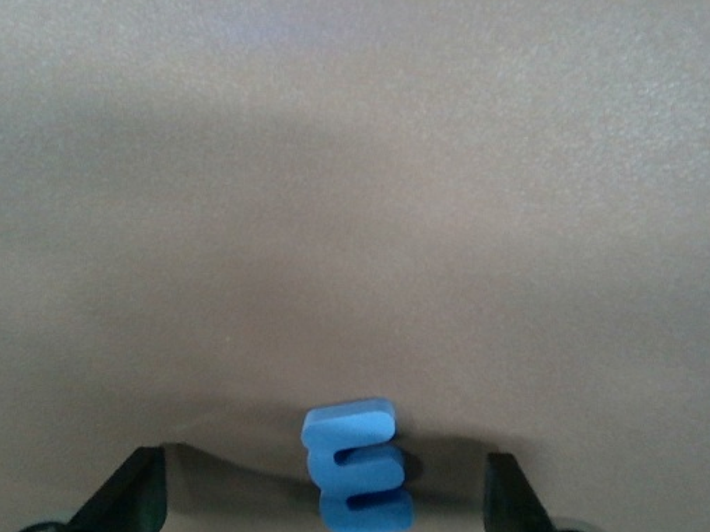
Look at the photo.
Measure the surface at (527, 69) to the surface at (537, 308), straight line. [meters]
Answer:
0.057
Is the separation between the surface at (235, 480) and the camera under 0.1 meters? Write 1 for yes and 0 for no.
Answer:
0
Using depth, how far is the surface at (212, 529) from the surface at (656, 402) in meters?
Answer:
0.127
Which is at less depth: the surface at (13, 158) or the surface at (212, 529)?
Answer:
surface at (13, 158)
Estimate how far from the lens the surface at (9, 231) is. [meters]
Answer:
0.135
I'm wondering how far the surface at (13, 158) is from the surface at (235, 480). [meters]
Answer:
0.100
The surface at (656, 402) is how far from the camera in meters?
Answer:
0.141
